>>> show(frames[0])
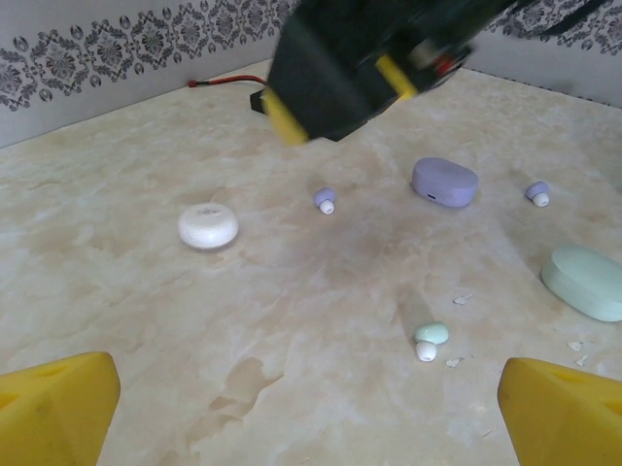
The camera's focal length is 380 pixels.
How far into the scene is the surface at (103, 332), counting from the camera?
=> About 0.255 m.
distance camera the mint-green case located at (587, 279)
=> The depth is 0.253 m.
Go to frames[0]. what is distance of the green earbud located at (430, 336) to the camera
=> Around 0.237 m.
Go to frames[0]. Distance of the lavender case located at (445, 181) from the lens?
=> Depth: 0.337 m.
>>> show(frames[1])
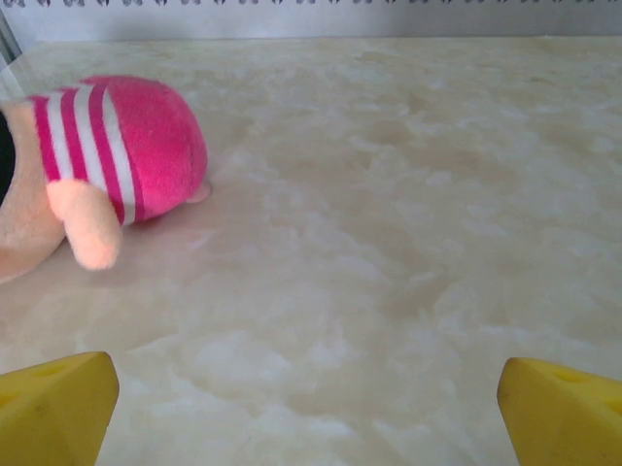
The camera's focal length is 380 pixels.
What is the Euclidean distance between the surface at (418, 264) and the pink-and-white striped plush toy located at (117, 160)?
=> Estimated: 0.156 m.
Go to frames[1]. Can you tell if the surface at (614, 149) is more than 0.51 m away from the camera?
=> no
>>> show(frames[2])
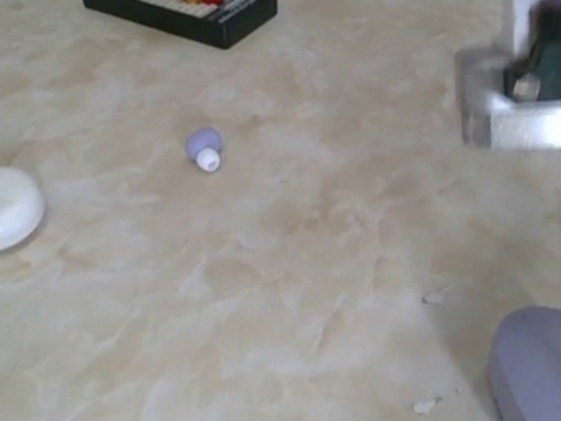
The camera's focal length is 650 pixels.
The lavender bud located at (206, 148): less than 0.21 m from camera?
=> no
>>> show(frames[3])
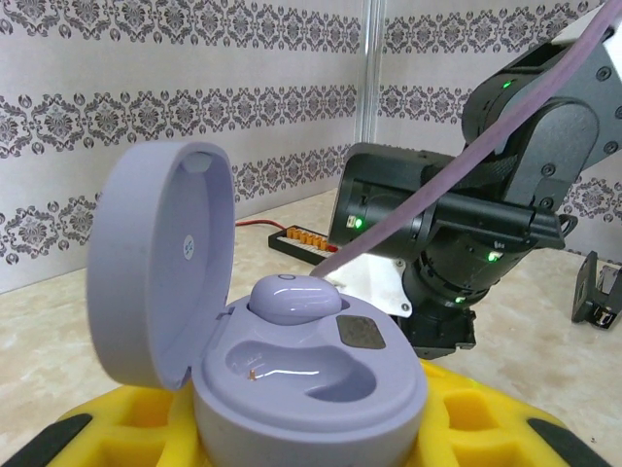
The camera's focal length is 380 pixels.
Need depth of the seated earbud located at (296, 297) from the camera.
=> Estimated at 0.082 m.
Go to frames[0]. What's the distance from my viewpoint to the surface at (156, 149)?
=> Looks like 0.431 m.
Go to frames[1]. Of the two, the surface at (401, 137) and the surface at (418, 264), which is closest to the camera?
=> Closer: the surface at (418, 264)
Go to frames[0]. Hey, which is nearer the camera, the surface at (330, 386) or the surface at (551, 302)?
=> The surface at (330, 386) sits closer.
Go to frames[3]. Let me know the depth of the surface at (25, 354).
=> 0.385 m.
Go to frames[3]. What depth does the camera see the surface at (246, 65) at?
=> Close to 0.660 m.
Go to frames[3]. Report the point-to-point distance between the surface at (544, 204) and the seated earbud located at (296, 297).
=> Approximately 0.186 m.
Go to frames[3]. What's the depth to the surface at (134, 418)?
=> About 0.067 m from the camera.
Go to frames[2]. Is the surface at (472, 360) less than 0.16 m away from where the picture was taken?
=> no
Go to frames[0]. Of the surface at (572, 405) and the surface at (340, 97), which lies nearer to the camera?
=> Closer: the surface at (572, 405)
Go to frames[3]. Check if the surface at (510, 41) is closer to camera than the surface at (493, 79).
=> no
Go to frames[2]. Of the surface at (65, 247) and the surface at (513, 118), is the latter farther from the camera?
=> no
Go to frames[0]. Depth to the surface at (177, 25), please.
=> It's 0.522 m away.
